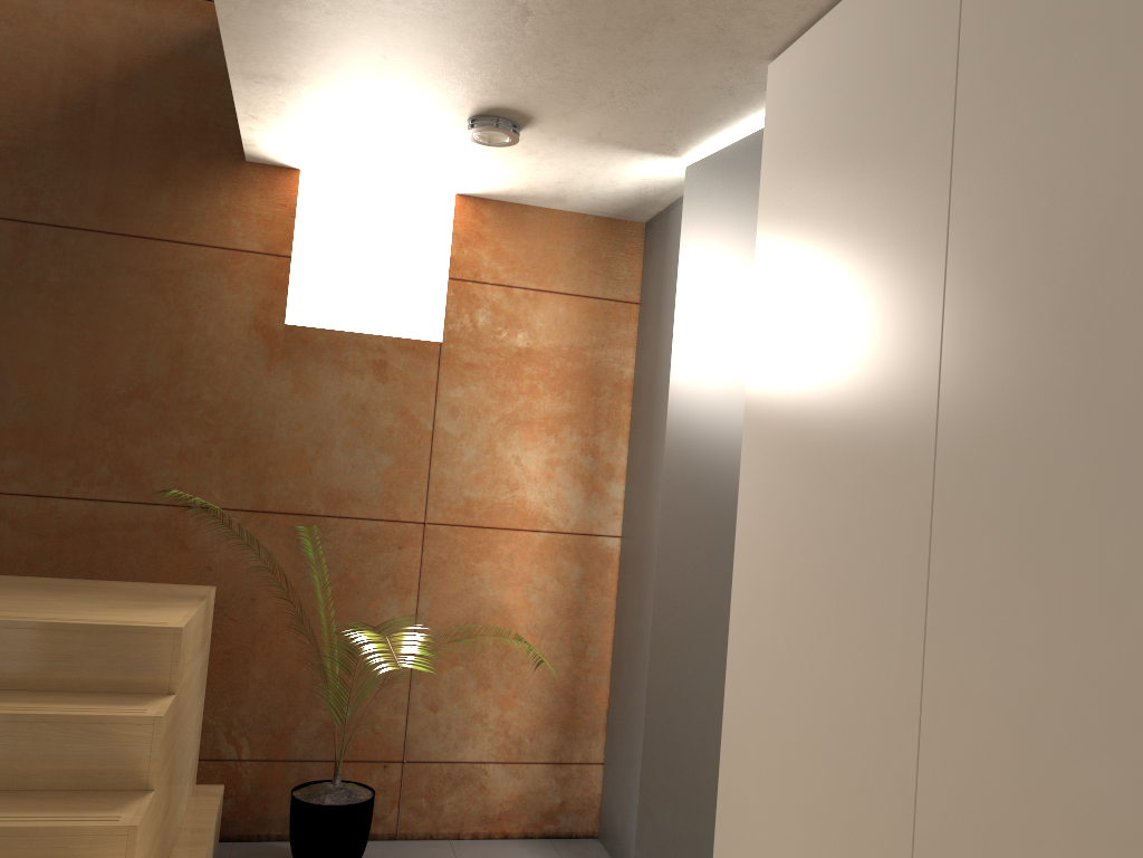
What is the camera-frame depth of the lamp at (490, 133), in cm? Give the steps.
Edge pixels: (468, 129), (519, 132)
True span parallel to the image plane ≈ 16.5 cm
Apparent span = √((519 - 468)² + (132 - 129)²) = 51 px
Focal length ≈ 990 px
Depth = focal length · true span / apparent span = 990 · 16.5 / 51 = 320.3 cm
